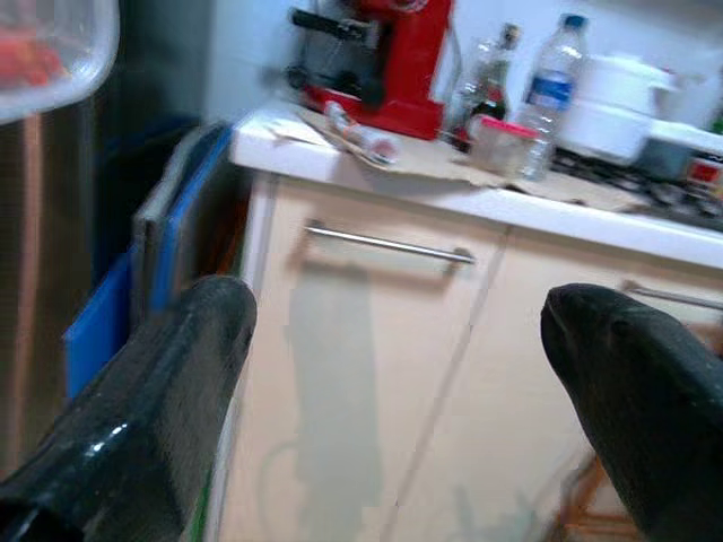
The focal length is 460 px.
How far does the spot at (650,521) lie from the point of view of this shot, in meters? I'd estimate 0.070m.
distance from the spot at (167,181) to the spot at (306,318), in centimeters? Roughly 22.3cm.
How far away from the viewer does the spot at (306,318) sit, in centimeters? The depth is 56.7cm.
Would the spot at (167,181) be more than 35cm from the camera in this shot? Yes.
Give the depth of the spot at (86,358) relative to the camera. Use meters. Looks like 0.396m.
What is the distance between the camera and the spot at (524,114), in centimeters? Roughly 62.2cm.
